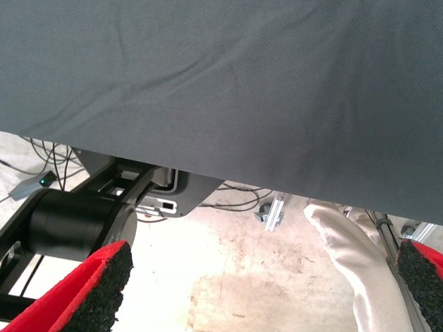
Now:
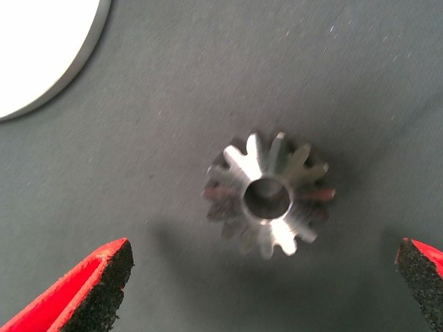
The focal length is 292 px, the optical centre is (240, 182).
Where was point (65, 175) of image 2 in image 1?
out of view
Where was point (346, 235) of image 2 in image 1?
out of view
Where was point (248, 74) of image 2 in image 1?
out of view
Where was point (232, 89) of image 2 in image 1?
out of view
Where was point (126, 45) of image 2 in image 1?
out of view
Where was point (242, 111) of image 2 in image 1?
out of view
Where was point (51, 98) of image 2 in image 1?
out of view
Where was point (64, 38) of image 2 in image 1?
out of view
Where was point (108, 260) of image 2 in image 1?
on the gripper
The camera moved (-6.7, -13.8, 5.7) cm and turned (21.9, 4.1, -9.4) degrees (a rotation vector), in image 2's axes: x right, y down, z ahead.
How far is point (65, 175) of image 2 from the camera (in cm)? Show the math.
Match in image 1: out of view, so can't triangulate
Estimated depth: about 12.2 cm
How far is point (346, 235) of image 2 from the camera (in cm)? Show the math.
Match in image 1: out of view, so can't triangulate
Estimated depth: about 12.1 cm
